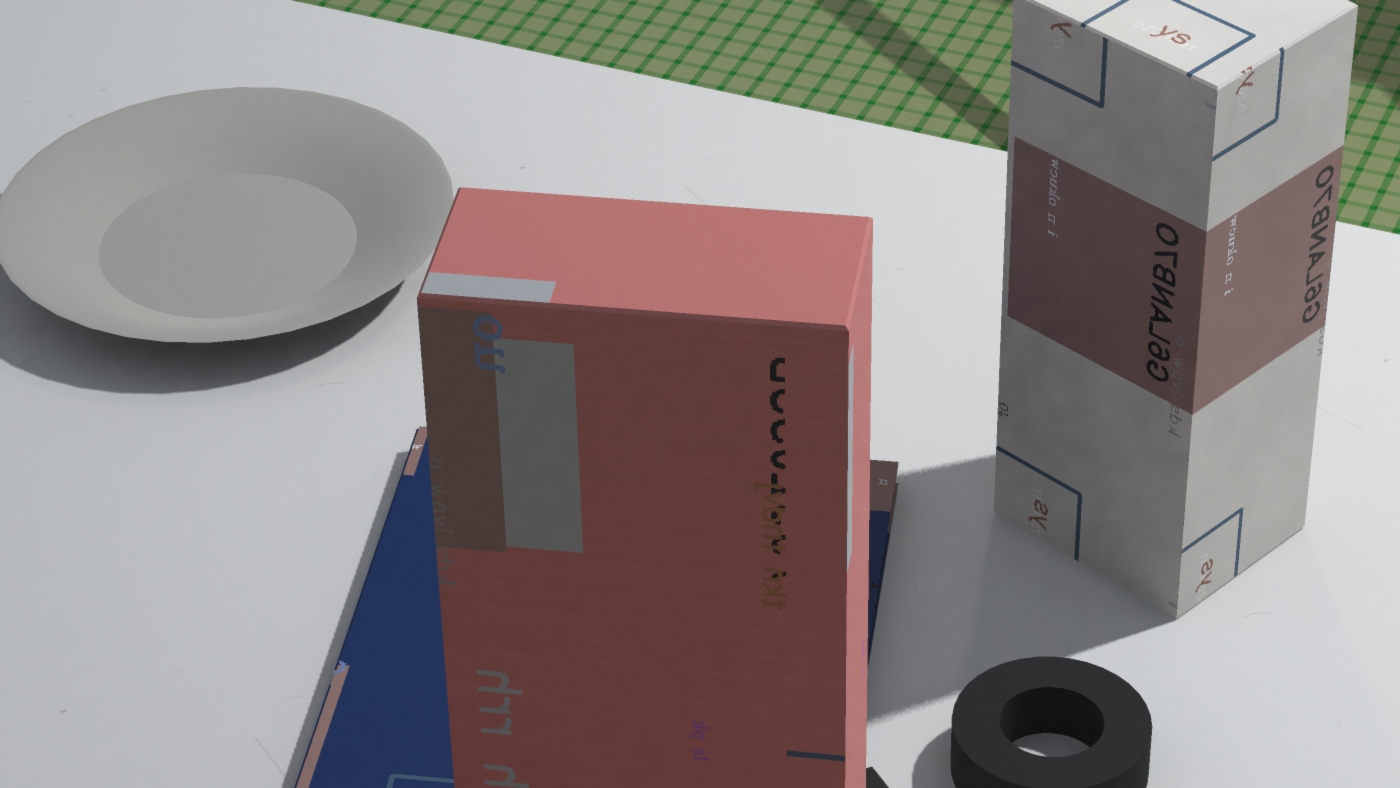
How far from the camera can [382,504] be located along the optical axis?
124.6 cm

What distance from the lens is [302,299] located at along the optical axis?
4.386 ft

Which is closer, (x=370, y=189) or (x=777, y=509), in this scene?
(x=777, y=509)

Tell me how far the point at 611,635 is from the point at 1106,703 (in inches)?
14.73

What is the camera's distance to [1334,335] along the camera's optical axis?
1.31 metres

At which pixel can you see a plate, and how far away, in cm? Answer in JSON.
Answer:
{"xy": [223, 214], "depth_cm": 138.3}

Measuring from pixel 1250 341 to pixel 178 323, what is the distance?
0.40m

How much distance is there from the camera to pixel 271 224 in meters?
1.38

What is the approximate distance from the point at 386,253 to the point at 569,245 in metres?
0.60

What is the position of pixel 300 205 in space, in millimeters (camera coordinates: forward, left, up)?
(1387, 151, 71)

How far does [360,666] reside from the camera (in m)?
1.16

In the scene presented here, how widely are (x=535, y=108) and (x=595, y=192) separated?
0.215ft

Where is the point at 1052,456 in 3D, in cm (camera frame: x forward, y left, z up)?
(119.9, -11.5, -2.0)

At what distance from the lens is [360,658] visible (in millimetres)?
1166

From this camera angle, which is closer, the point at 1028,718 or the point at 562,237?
the point at 562,237

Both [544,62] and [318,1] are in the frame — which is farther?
[318,1]

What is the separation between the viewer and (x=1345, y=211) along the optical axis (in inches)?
98.51

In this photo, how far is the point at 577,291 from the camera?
74.1 cm

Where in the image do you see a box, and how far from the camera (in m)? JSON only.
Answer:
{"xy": [1167, 279], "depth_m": 1.122}
